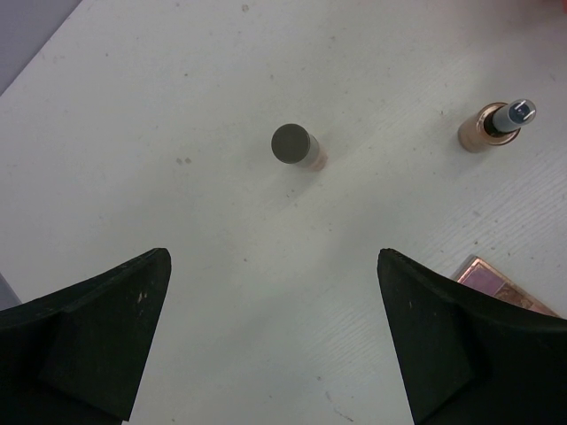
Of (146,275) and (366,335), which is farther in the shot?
(366,335)

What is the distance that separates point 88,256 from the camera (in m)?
0.432

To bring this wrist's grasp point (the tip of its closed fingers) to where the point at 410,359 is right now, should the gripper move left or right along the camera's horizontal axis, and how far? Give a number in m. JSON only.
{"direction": "right", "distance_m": 0.047}

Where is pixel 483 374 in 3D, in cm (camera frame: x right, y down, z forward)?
(4.1, 3.3, 7.1)

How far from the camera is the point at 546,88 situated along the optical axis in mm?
325

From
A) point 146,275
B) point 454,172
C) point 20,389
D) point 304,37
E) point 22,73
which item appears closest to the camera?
point 20,389

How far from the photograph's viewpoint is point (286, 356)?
15.27 inches

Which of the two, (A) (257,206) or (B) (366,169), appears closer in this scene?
(B) (366,169)

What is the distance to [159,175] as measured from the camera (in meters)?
0.407

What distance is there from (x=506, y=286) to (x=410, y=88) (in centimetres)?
21.8

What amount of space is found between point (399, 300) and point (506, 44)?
333 millimetres

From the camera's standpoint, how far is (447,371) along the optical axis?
0.086 metres

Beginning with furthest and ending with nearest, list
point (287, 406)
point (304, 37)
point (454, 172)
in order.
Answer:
point (287, 406)
point (304, 37)
point (454, 172)

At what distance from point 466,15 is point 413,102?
0.312ft

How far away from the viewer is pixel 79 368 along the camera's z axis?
0.280 ft

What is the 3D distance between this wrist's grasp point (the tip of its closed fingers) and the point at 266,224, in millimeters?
236

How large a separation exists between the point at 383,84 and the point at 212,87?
7.35 inches

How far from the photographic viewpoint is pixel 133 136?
16.18 inches

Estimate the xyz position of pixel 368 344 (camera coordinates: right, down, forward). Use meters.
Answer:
(0.089, 0.137, 0.369)

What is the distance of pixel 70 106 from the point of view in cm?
42.6

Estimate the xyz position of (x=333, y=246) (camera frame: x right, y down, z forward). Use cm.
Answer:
(5.1, 3.2, 37.1)

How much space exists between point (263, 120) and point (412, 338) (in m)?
0.313

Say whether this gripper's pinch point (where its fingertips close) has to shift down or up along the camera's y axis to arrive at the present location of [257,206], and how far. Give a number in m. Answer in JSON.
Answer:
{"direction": "up", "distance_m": 0.028}

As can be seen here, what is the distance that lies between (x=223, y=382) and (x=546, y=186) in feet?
1.315

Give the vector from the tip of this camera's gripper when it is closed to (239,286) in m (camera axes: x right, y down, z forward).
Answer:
(-0.047, 0.063, 0.245)

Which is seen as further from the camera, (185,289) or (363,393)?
(185,289)

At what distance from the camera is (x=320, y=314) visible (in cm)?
37.8
